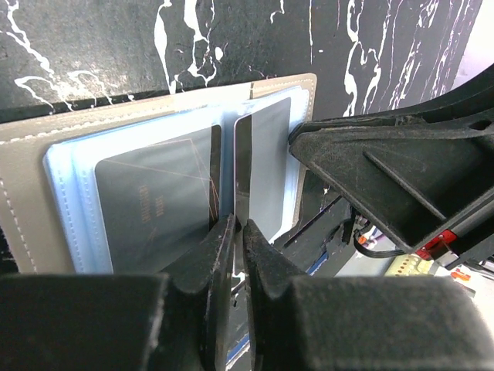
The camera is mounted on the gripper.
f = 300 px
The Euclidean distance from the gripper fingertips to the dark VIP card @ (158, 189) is 5.2 centimeters.
